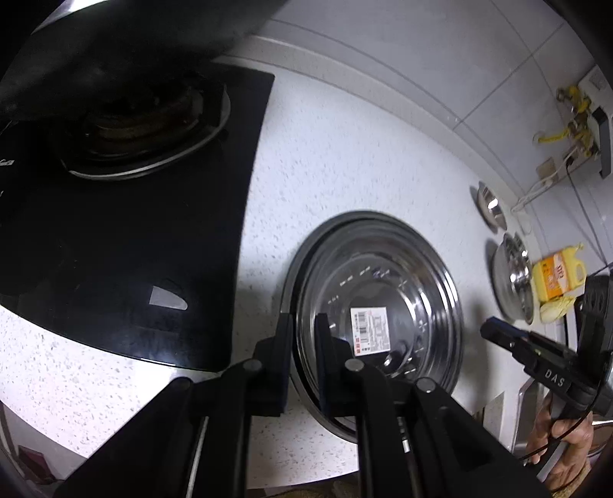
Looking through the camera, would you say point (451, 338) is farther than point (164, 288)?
Yes

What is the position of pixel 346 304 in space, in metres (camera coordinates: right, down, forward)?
(0.035, 0.038, 0.187)

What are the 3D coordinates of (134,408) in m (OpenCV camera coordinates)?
(-0.128, 0.114, 0.115)

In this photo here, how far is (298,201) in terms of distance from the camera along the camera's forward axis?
24.1cm

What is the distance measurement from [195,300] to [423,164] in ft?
1.480

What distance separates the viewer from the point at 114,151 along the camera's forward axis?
0.495 ft

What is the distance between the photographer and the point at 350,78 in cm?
34.0

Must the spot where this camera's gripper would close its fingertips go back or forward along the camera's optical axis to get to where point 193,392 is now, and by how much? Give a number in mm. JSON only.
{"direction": "back", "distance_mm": 65}

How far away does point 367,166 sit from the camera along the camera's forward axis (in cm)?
31.3

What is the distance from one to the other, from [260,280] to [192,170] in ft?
0.418

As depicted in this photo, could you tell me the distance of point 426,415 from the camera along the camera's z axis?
5.3 centimetres

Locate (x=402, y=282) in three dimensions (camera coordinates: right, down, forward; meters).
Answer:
(0.099, 0.024, 0.218)

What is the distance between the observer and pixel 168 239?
168 mm

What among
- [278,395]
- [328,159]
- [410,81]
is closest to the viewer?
[278,395]

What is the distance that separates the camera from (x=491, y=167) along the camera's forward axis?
0.506 meters

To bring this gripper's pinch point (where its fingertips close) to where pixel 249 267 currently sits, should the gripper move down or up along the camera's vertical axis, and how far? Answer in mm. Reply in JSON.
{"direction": "up", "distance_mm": 27}

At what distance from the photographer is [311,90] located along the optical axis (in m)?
0.355

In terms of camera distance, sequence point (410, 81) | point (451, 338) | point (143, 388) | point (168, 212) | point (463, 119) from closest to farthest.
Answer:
point (143, 388), point (168, 212), point (451, 338), point (410, 81), point (463, 119)

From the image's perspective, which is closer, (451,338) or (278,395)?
(278,395)

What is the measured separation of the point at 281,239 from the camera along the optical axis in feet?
0.712

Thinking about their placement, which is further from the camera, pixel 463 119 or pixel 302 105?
pixel 463 119

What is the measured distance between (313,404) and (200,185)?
204 millimetres

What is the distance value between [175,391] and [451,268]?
0.362 m

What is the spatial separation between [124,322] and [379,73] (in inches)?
20.56

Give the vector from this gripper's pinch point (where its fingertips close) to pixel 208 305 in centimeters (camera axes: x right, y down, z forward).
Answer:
(-7.1, 0.0, 3.3)

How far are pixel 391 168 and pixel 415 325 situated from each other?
0.249 m

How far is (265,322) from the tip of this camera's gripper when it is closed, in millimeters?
61
